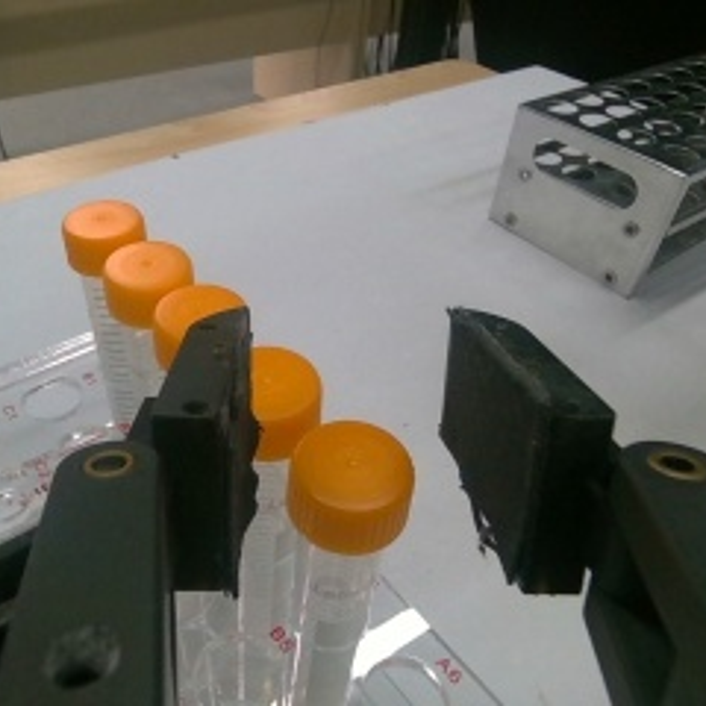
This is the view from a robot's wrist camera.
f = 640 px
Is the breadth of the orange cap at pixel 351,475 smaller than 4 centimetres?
Yes.
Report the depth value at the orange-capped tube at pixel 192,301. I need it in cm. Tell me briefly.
The distance from the camera to the orange-capped tube at pixel 192,301 is 13.4 centimetres.
